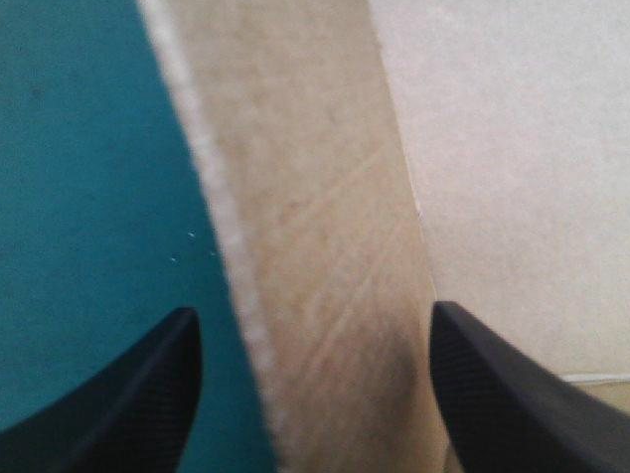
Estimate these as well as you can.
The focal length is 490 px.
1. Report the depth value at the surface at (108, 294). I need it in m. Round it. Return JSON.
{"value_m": 0.20}
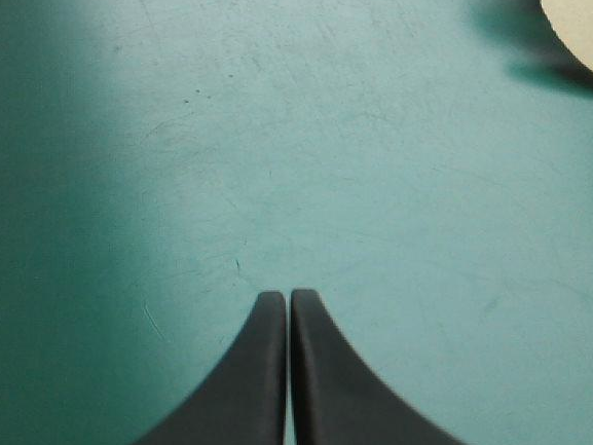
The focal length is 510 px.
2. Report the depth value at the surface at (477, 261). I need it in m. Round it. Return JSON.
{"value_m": 0.31}
